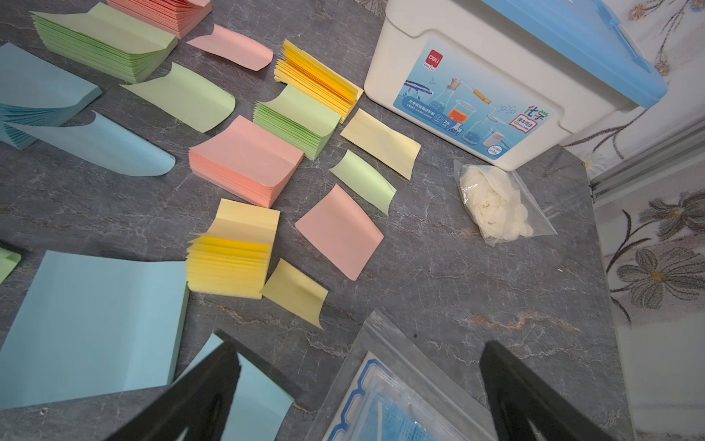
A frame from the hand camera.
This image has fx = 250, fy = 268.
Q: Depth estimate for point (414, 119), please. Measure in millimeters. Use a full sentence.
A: The distance from the camera to point (414, 119) is 374mm.
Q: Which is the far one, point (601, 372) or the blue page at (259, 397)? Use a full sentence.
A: Between point (601, 372) and the blue page at (259, 397), the one lying at greater depth is point (601, 372).
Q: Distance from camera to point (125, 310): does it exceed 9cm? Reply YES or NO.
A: YES
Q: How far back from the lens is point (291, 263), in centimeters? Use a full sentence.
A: The depth of point (291, 263) is 23.7cm.
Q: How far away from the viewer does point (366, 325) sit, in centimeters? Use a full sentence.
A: The z-distance from the camera to point (366, 325) is 23.1cm.
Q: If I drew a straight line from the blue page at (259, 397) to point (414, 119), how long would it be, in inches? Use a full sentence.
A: As the crow flies, the blue page at (259, 397) to point (414, 119) is 14.1in.
